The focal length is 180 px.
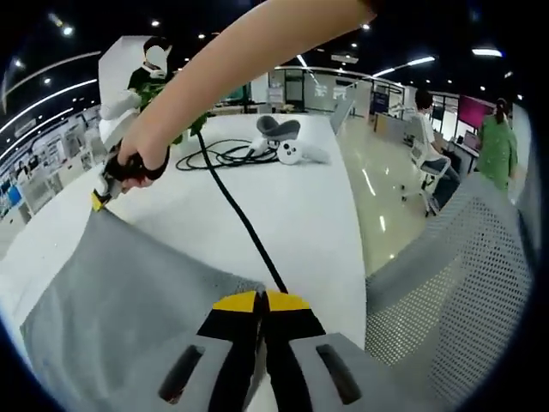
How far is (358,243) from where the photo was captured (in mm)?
231

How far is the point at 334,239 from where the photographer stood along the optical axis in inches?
9.46

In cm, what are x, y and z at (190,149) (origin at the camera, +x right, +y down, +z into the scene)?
(-28.3, -21.3, 59.8)

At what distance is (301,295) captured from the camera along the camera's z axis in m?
0.174

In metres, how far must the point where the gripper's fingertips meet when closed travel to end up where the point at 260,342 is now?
0.069

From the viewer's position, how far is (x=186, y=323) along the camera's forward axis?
13.5cm

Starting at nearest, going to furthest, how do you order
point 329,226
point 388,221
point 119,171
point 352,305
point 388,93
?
point 352,305 → point 119,171 → point 329,226 → point 388,221 → point 388,93

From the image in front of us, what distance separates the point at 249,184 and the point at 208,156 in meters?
0.236

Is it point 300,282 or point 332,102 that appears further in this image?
point 332,102

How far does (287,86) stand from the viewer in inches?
205.59

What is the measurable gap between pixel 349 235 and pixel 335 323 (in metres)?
0.134

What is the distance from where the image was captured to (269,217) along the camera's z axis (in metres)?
0.281

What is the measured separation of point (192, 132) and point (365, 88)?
21.088ft

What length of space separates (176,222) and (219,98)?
0.682ft

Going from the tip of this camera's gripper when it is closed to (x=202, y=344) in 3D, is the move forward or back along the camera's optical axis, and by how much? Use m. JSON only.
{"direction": "back", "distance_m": 0.072}

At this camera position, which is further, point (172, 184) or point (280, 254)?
point (172, 184)

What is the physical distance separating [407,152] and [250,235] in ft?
16.234

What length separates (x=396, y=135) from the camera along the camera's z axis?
4.027m

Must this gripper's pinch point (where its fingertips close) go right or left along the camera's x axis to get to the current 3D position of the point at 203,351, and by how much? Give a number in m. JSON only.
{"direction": "left", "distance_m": 0.022}

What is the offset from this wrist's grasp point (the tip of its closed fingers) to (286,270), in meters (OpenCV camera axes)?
(0.023, 0.022, 0.077)

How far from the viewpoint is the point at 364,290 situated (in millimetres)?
171

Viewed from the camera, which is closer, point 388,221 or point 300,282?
point 300,282

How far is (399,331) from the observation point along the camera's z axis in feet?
0.358

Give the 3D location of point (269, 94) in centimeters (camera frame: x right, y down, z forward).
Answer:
(5.1, -386.4, 535.1)

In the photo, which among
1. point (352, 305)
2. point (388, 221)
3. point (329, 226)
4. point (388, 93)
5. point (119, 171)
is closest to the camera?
point (352, 305)

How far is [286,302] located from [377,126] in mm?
5664

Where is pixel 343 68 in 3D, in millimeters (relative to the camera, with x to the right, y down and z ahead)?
(2623, -4871, 4523)
